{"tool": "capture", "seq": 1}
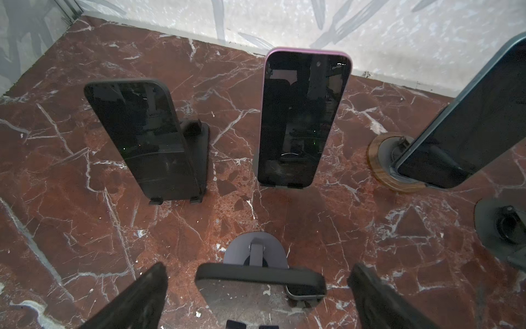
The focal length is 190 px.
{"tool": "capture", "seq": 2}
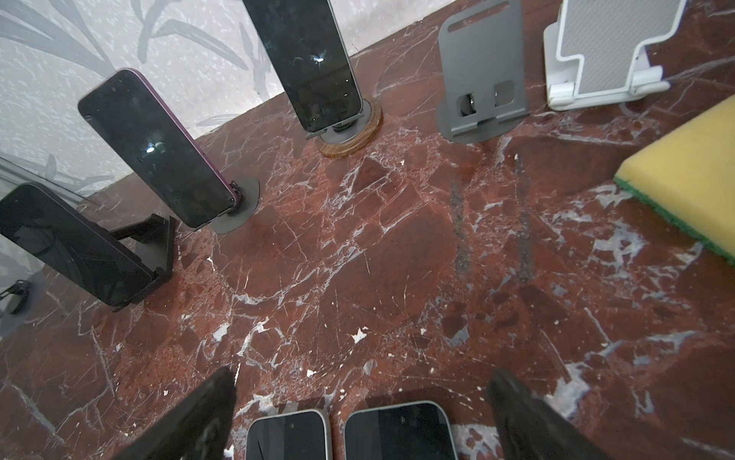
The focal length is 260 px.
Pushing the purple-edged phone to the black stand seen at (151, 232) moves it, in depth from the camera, farther
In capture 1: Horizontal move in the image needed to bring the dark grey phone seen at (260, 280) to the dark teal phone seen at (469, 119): right.
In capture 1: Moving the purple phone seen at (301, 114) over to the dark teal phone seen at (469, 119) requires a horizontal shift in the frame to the right.
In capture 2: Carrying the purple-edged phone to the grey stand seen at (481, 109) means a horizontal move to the right in the frame.
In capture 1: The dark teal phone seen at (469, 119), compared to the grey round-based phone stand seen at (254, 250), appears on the right side in the image.
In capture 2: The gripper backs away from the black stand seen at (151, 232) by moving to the right.
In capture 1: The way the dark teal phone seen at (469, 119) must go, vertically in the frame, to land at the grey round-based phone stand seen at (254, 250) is down.
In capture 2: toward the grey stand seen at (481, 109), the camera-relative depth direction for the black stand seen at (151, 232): closer
